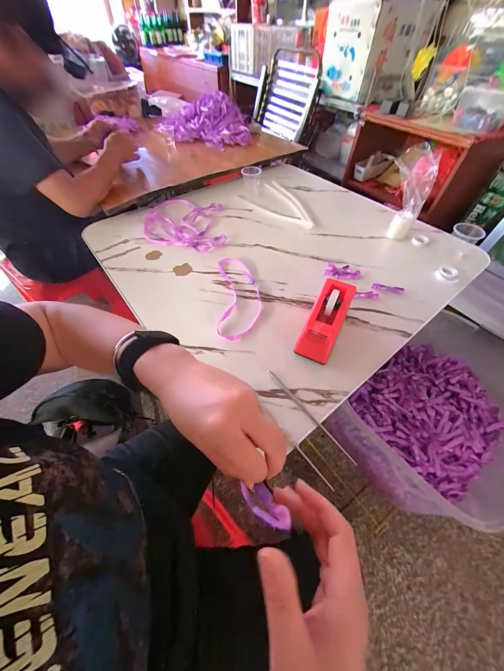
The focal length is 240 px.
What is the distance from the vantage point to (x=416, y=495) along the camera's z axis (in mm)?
504

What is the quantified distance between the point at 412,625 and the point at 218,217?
1416mm

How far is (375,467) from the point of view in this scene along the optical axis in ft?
1.882

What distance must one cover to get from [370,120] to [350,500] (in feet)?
6.390

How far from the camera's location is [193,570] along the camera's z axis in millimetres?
409

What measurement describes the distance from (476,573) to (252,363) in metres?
1.168

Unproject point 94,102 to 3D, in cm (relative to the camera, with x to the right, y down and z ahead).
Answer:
(-87.2, -128.9, 133.0)

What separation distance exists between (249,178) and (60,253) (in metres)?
0.773

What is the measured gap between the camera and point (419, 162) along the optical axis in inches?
20.85

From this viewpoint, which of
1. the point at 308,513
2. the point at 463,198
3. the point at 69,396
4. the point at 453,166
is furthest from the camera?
the point at 463,198

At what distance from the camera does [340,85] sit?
1.459 meters

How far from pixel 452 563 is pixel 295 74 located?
2877mm

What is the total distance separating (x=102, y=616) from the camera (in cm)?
15.8

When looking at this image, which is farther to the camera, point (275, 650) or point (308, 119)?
point (308, 119)

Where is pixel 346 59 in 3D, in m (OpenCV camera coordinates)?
(0.539, -1.574, 1.369)

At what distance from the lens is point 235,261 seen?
0.596 metres

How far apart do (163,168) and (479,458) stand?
126.6 cm

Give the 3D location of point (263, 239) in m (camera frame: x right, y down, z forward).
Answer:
(0.036, -0.295, 0.738)

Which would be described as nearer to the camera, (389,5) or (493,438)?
(493,438)

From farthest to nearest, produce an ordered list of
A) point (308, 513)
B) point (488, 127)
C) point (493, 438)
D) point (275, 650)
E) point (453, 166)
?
point (453, 166)
point (488, 127)
point (493, 438)
point (308, 513)
point (275, 650)

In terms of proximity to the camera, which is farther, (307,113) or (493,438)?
(307,113)

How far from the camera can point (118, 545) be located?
0.196 m

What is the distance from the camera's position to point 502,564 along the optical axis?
83.2 centimetres
